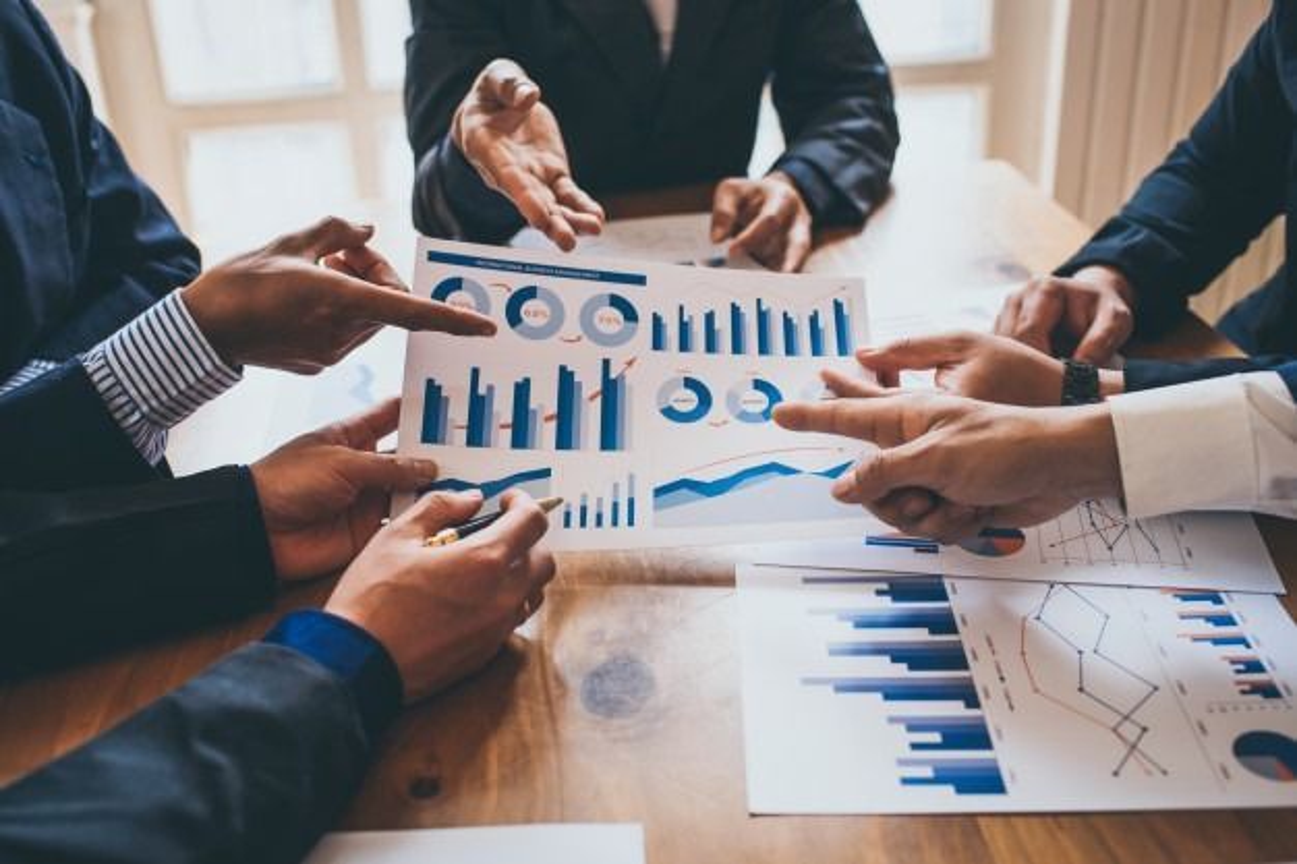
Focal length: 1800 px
Question: 50 cm — is the pen closer than that to the camera?
Answer: nope

Question: Let me know the depth of the spot at x=394, y=641. Tell me briefly.
Answer: The camera is 99.3 cm from the spot at x=394, y=641.

Question: Need depth of the spot at x=315, y=707 from the camera. Tell me briefly.
Answer: It's roughly 95.0 cm from the lens.

